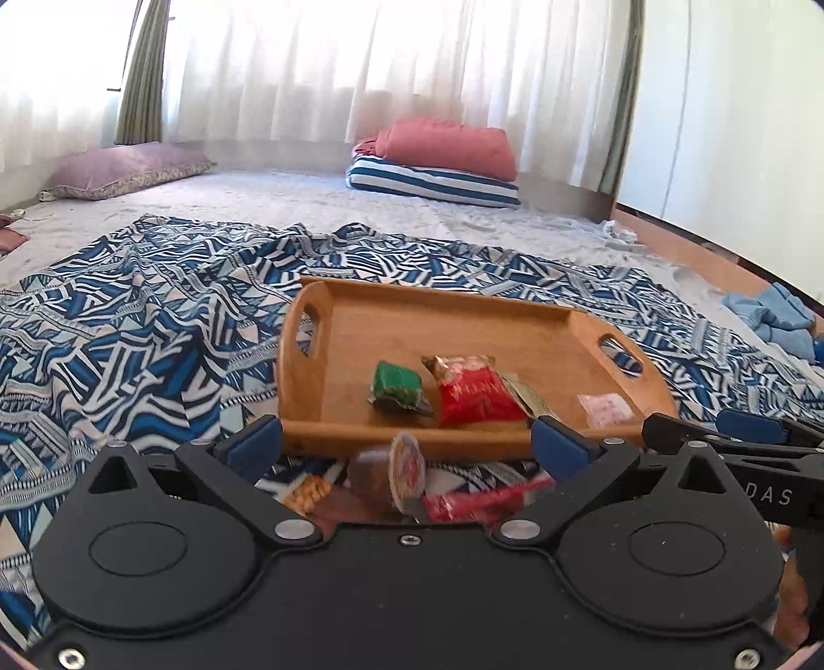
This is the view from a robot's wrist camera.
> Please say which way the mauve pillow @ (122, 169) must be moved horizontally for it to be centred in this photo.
right
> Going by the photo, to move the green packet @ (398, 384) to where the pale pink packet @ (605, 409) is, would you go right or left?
right
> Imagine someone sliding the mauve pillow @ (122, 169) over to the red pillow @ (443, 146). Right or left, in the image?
right
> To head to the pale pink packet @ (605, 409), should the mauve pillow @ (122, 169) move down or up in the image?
down
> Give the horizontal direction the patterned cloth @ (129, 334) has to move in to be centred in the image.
right
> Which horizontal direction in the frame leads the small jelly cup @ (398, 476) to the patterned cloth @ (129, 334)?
left
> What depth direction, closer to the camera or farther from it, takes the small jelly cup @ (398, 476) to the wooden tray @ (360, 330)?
farther
